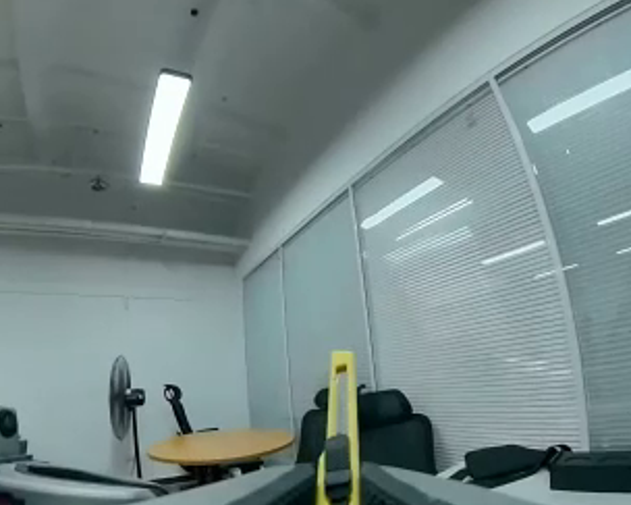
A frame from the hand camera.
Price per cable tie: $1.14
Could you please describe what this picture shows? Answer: The picture shows an office-like room with a wooden table, a standing fan, dark chairs, and glass partitions with blinds, while a gripper holds a yellow object in the foreground.
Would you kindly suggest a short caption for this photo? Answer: Office viewed from a robot gripper
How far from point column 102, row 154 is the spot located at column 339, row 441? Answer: 411 centimeters
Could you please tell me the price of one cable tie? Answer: $1.14
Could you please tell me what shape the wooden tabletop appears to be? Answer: The wooden tabletop appears to be round.
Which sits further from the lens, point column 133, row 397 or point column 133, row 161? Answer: point column 133, row 161
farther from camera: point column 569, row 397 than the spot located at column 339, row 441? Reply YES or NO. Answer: YES
